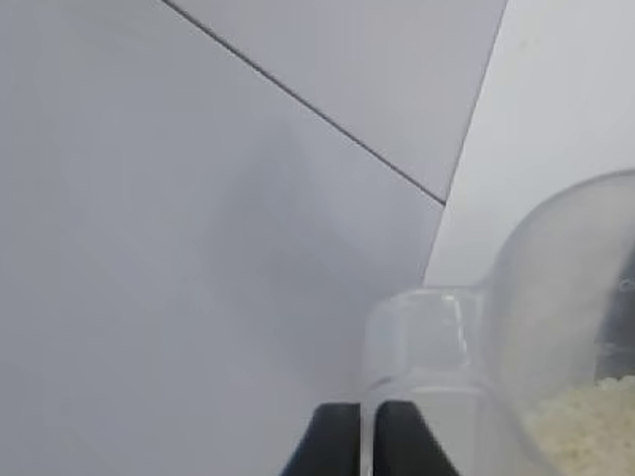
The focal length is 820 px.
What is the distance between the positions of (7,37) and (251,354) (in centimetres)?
19.7

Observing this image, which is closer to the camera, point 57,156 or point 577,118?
point 57,156

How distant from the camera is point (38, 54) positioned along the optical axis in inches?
15.06

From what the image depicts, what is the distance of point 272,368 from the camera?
0.461 metres

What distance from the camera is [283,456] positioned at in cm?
46.4

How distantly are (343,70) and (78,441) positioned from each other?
26.2cm

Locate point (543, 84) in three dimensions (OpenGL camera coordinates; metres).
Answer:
(0.153, 0.104, -0.551)

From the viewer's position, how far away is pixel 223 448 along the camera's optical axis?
439 millimetres

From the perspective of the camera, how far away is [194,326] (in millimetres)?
430

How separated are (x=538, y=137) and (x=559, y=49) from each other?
0.069 meters

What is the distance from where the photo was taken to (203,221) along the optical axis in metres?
0.437

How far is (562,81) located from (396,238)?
152 mm

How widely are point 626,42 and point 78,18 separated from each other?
321 mm

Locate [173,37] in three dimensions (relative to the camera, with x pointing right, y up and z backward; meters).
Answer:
(-0.072, 0.102, -0.428)

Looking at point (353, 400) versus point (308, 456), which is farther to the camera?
point (353, 400)

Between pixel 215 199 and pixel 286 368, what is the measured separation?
4.14 inches

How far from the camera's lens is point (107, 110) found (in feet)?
1.324

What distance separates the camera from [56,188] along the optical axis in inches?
15.20

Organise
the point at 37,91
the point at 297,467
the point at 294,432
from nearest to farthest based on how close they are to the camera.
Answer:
the point at 297,467, the point at 37,91, the point at 294,432

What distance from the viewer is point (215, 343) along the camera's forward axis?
438mm

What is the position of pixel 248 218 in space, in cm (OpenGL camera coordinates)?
(-3.8, 1.1, -45.5)

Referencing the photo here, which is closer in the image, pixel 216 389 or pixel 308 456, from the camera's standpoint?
pixel 308 456

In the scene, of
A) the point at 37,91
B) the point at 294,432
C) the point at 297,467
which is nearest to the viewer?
the point at 297,467
